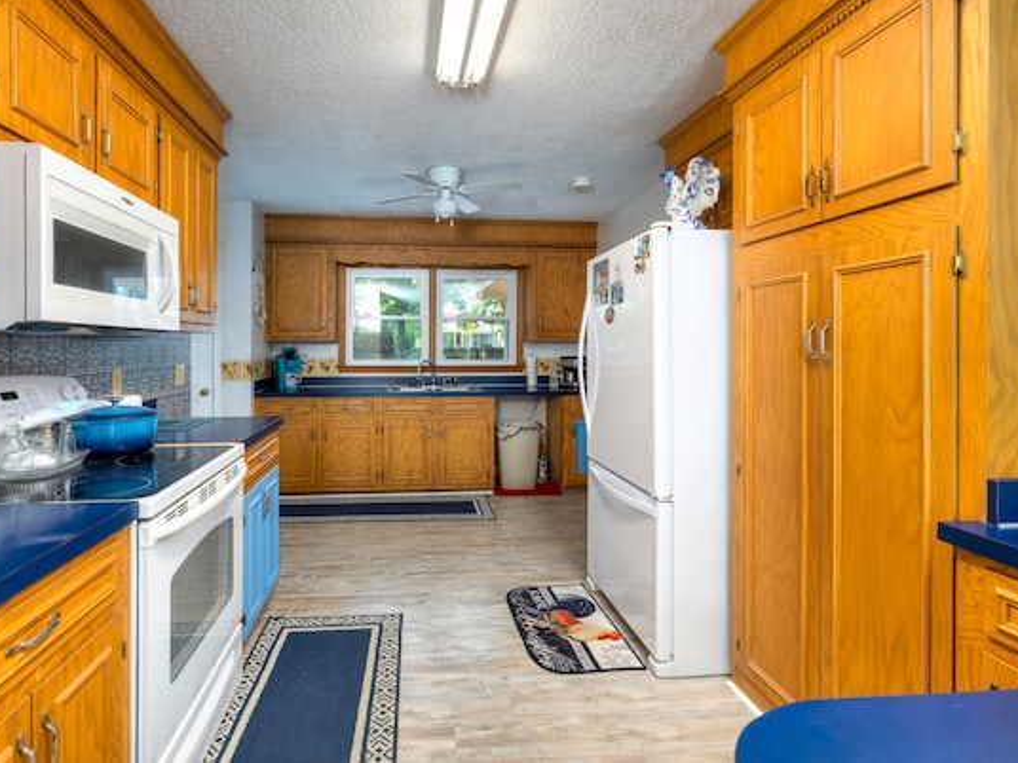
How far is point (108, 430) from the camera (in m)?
1.672
